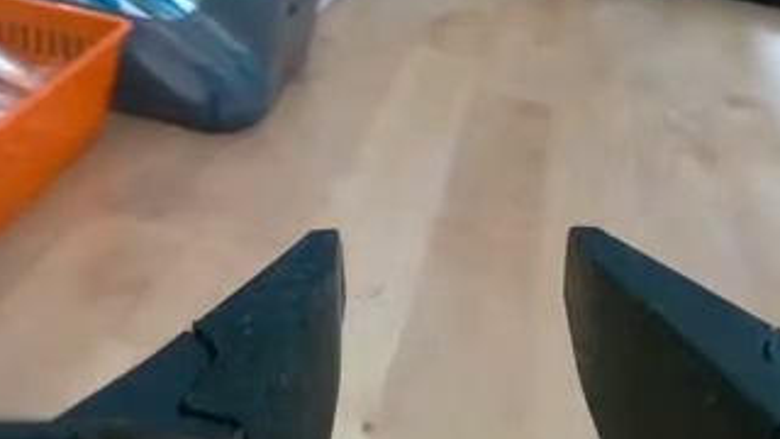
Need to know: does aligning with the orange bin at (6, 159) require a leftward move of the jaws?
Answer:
yes
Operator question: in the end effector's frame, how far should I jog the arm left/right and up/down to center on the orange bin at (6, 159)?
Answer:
Left 14.9 centimetres and down 6.0 centimetres.
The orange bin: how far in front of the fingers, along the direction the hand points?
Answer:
17.4 centimetres.
